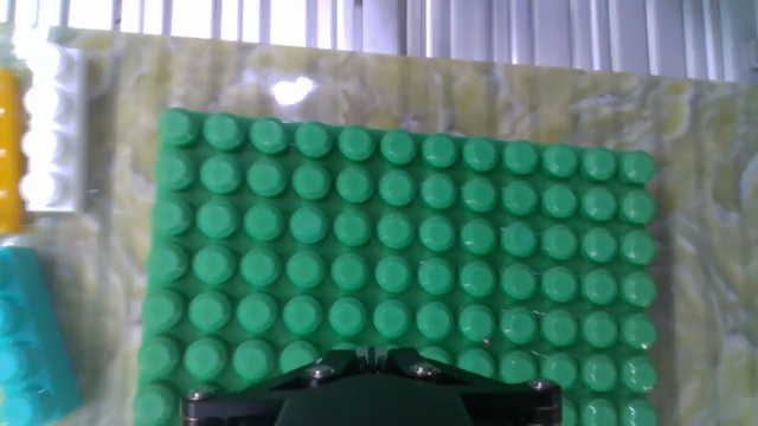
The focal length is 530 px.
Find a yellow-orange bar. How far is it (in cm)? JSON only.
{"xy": [12, 207], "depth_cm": 40.4}
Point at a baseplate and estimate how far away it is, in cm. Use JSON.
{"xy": [458, 247], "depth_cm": 40.3}
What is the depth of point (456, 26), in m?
0.491
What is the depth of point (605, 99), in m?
0.500
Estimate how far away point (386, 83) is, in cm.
46.9
